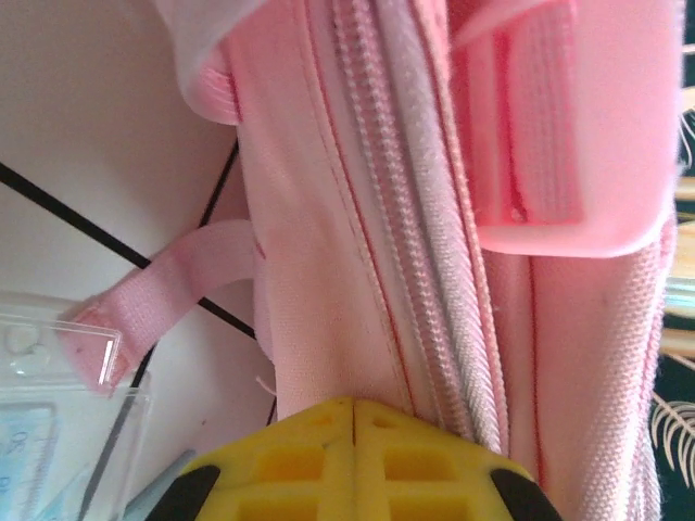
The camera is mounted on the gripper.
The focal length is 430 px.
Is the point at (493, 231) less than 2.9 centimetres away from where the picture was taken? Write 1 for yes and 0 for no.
0
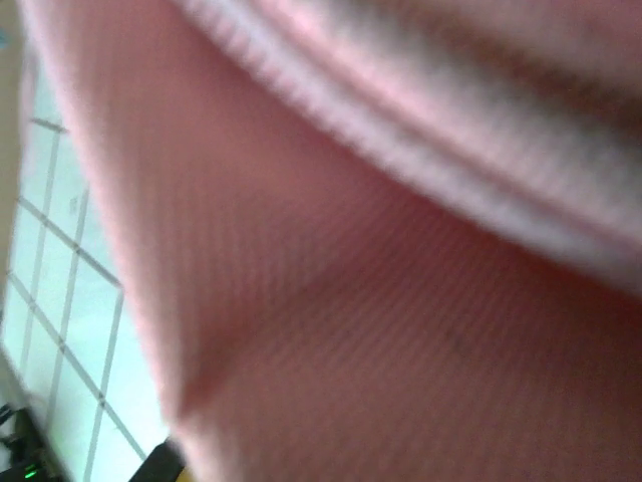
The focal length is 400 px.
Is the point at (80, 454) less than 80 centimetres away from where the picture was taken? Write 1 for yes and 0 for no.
1
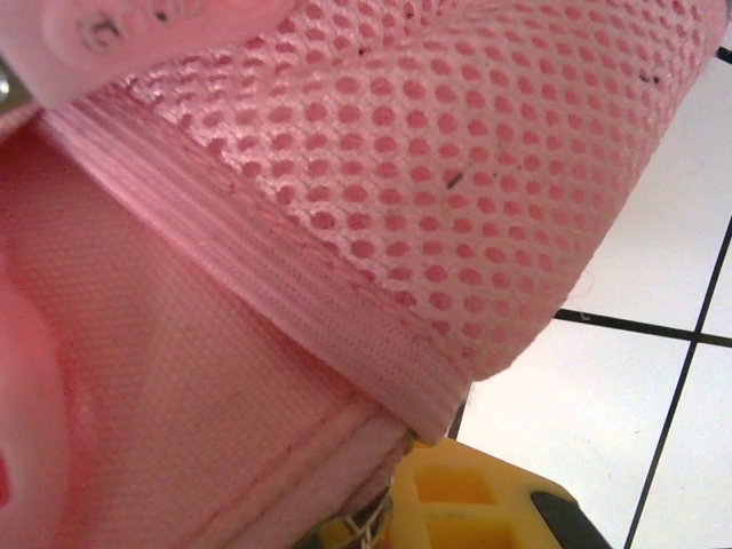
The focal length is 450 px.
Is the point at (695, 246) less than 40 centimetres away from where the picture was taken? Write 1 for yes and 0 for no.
1
